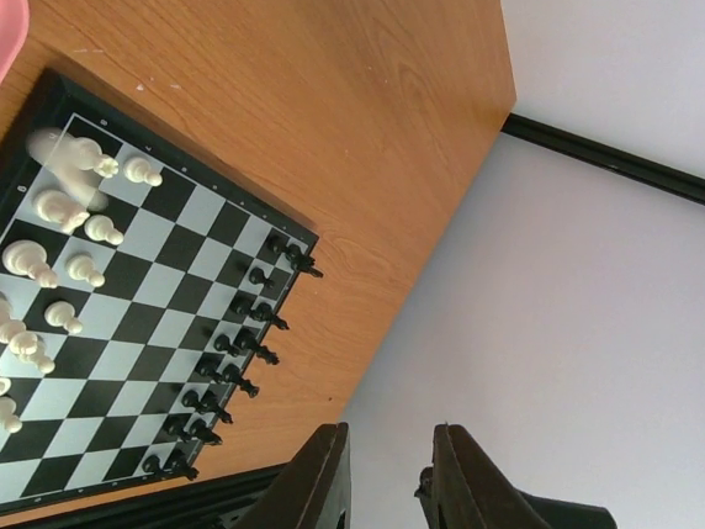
The approach-axis offset between the TCP and the small white pawn at <100, 228> is 0.201m.
Relative to my fingers, the board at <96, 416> is on my left.
The forward distance from the fingertips along the tool axis to the board is 0.209m.
Laterally, the small white pawn at <100, 228> lies away from the gripper tips by 0.177m to the left.
